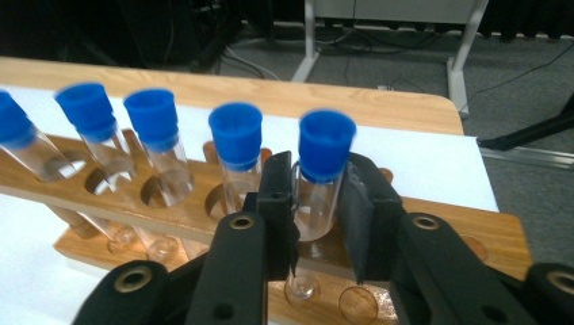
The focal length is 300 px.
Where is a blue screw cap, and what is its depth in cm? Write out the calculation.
Position in the image: (150, 104)
Edges: (144, 90), (168, 148)
Apparent size = √((168 - 144)² + (148 - 90)²) = 63 px
Physical size ≈ 2.2 cm
Depth = focal length · physical size / apparent size = 300 · 2.2 / 63 = 10.5 cm
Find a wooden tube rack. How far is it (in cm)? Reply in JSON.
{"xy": [490, 232], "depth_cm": 10.5}
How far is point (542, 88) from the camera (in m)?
1.382
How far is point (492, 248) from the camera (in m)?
0.090
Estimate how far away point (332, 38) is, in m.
1.863
